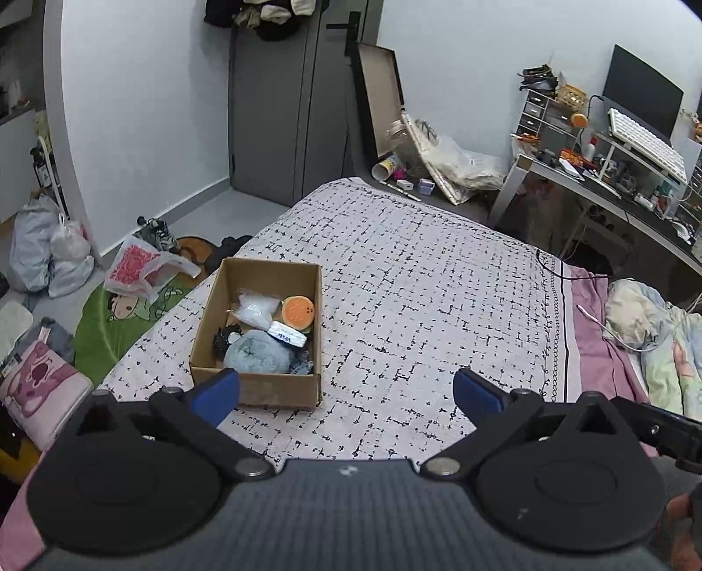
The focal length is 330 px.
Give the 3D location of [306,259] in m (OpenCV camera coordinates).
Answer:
(-0.083, -0.066, 0.639)

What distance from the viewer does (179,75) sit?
1088 millimetres

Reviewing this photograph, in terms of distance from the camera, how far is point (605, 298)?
64.6 cm

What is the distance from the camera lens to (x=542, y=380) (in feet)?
1.555

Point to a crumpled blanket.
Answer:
[658,334]

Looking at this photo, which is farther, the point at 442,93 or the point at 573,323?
the point at 442,93

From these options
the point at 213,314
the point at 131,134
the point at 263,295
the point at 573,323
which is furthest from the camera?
the point at 131,134

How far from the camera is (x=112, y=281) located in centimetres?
101.9

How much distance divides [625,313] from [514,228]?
2.000 feet

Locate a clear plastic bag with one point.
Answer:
(256, 308)

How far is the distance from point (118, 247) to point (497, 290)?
146.1 centimetres

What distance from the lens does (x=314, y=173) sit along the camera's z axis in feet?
5.044

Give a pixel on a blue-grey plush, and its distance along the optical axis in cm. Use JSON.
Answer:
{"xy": [257, 358], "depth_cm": 39.5}

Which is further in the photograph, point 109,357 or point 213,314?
point 109,357

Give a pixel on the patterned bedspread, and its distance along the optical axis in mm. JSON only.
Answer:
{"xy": [430, 286], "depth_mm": 622}

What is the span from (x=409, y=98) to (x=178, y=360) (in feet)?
4.056

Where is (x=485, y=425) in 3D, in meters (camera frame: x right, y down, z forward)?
(0.036, 0.034, 0.075)

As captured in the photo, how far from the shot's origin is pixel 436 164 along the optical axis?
3.174ft

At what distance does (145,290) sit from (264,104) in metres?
1.057

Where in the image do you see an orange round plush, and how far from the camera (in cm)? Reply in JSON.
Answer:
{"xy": [299, 311], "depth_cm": 47.1}

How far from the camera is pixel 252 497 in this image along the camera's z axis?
5.0cm

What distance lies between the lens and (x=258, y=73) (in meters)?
1.307

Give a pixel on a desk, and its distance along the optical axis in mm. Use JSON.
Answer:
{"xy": [614, 189], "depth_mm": 736}
